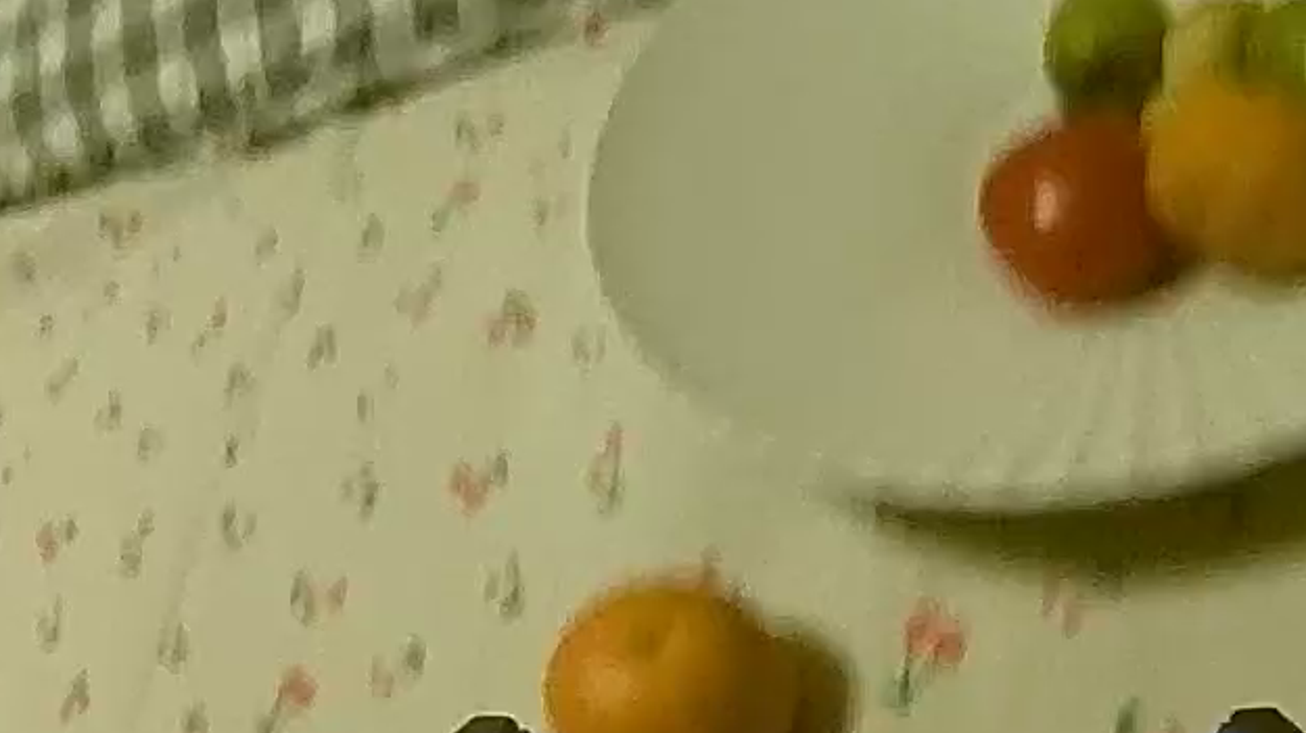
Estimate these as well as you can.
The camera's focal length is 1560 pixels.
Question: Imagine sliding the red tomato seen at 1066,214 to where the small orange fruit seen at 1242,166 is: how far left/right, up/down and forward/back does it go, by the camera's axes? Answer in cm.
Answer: right: 2.7, then up: 0.6, then back: 2.4

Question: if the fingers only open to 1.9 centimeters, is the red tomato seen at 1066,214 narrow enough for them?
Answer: No.

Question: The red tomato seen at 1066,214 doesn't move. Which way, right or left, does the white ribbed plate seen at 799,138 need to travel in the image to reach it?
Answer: right

